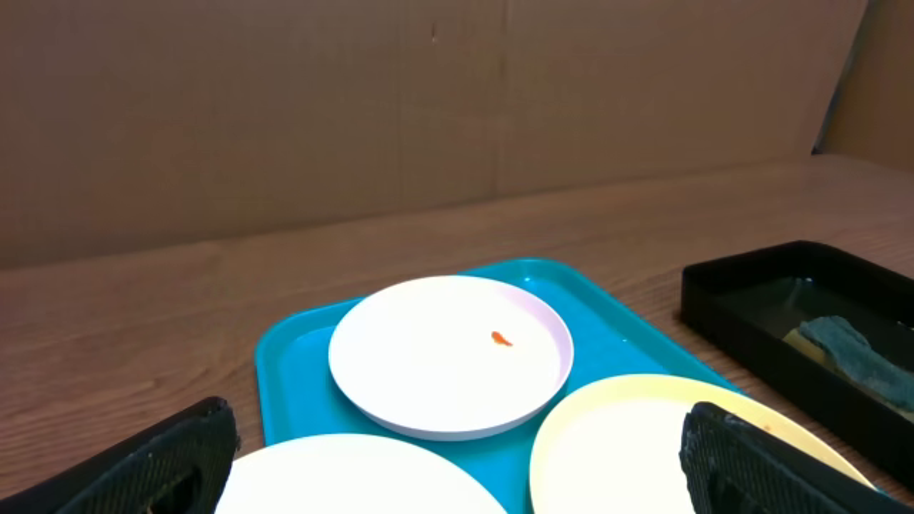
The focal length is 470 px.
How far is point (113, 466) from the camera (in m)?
0.065
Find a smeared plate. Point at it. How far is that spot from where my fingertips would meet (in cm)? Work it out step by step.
Where the fingertips would meet: pixel (454, 422), depth ≈ 9.5 cm
Smeared plate: pixel (452, 349), depth ≈ 37.7 cm
Forward = object depth - fingertip depth = 37.7 - 9.5 = 28.2 cm
Right of the fingertips ≈ -0.5 cm
Down from the fingertips ≈ 4.0 cm
Straight-line distance = sqrt(forward^2 + right^2 + down^2) = sqrt(28.2^2 + (-0.5)^2 + 4.0^2) = 28.5 cm
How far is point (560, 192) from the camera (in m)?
0.719
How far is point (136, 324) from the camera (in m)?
0.416
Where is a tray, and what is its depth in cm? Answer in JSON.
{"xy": [623, 347], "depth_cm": 38.4}
